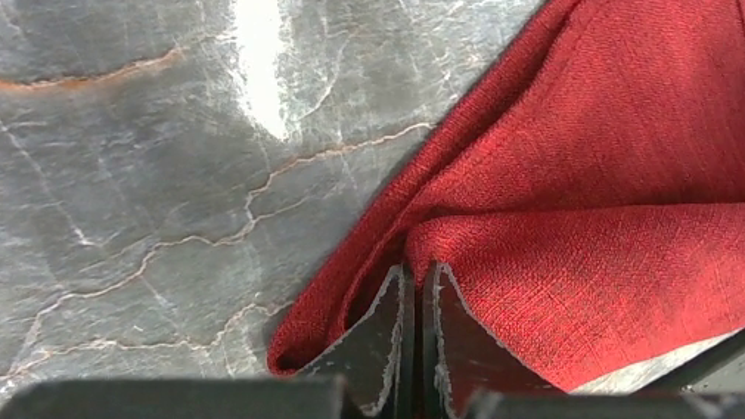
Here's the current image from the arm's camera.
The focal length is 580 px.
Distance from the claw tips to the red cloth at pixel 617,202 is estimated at 8.5 centimetres.
